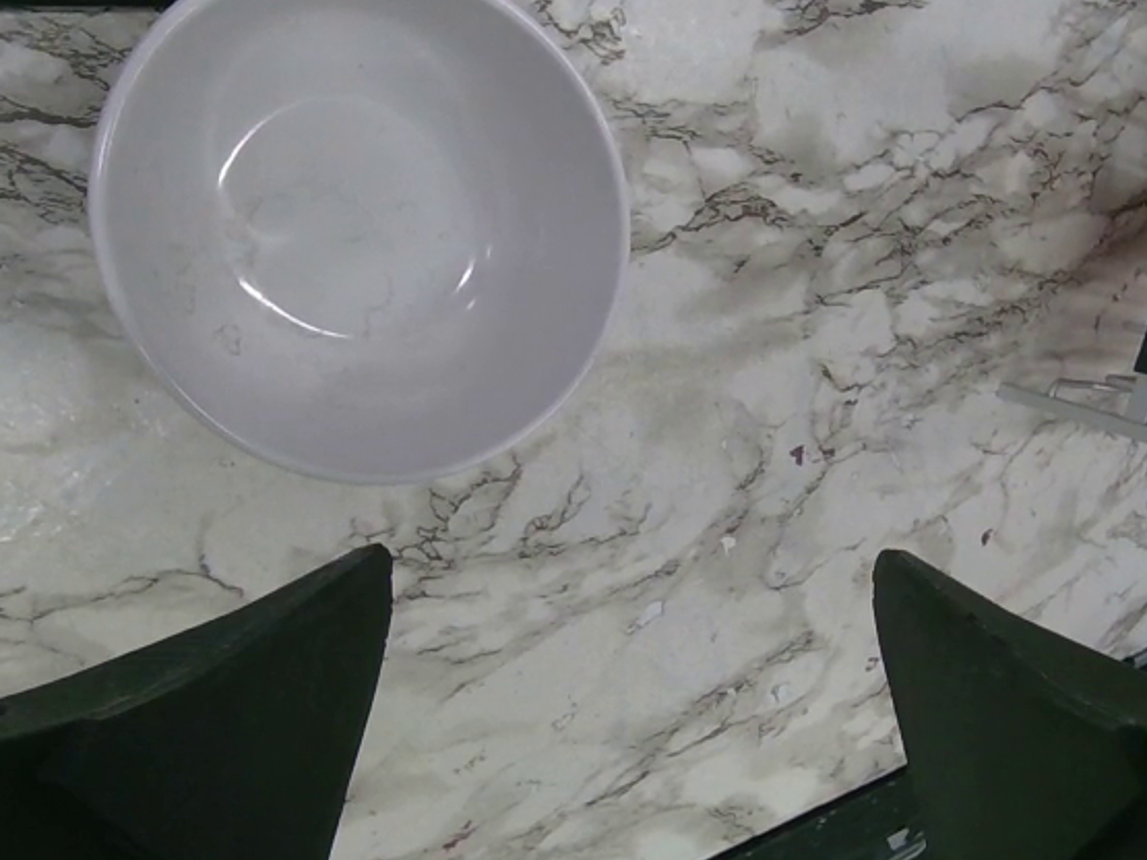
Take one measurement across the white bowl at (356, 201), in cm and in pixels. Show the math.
Physical size: about 10.9 cm
Opposite edges: (91, 220), (627, 220)
Apparent size = 627 - 91 = 536 px
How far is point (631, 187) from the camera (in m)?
0.25
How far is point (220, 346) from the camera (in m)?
0.19
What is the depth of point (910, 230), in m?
0.32
